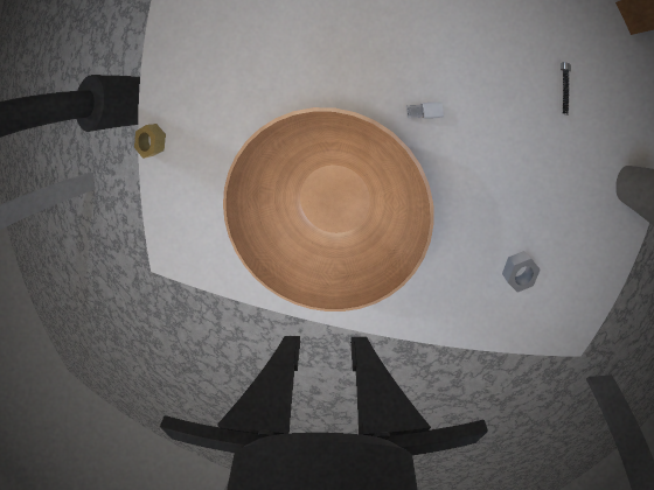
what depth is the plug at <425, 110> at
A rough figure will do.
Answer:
around 0.23 metres
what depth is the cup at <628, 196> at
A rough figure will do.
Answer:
around 0.19 metres
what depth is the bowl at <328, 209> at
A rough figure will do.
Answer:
around 0.30 metres
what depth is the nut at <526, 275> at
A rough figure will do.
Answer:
around 0.28 metres
